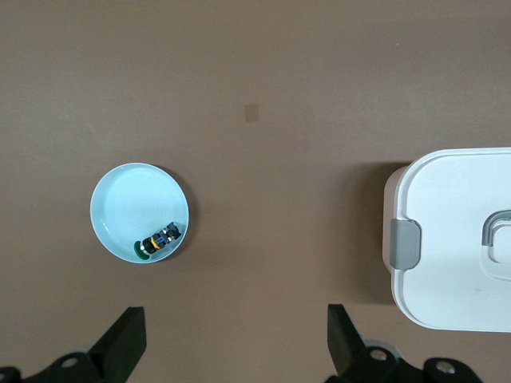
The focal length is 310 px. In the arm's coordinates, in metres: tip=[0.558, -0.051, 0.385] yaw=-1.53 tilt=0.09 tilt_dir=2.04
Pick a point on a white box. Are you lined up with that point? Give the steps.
White box: pixel (455, 240)
Going straight down, the gripper lands at: (271, 201)
Offset right in the picture ≈ 0.237 m
Offset up in the picture ≈ -0.029 m
Picture right, in the arm's axes = (cos(yaw), sin(yaw)) = (cos(-1.53), sin(-1.53)) = (0.041, -0.999)
Picture up, in the arm's axes = (-sin(yaw), cos(yaw)) = (0.999, 0.041)
Move = offset right × picture right + offset up × picture up = 0.237 × (0.041, -0.999) + (-0.029) × (0.999, 0.041) = (-0.019, -0.238) m
Goal = tip + move = (0.558, -0.051) + (-0.019, -0.238) = (0.539, -0.289) m
Length of the move = √((-0.019)² + (-0.238)²) = 0.239 m
Lined up (within 0.02 m)? 0.239 ≥ 0.02, so no
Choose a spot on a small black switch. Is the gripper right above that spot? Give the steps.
Small black switch: pixel (160, 240)
Going straight down, the gripper lands at: (271, 201)
Offset right in the picture ≈ -0.192 m
Offset up in the picture ≈ -0.061 m
Picture right, in the arm's axes = (cos(yaw), sin(yaw)) = (cos(-1.53), sin(-1.53)) = (0.041, -0.999)
Picture up, in the arm's axes = (-sin(yaw), cos(yaw)) = (0.999, 0.041)
Move = offset right × picture right + offset up × picture up = -0.192 × (0.041, -0.999) + (-0.061) × (0.999, 0.041) = (-0.069, 0.189) m
Goal = tip + move = (0.558, -0.051) + (-0.069, 0.189) = (0.489, 0.138) m
Length of the move = √((-0.069)² + 0.189²) = 0.201 m
Lined up (within 0.02 m)? 0.201 ≥ 0.02, so no
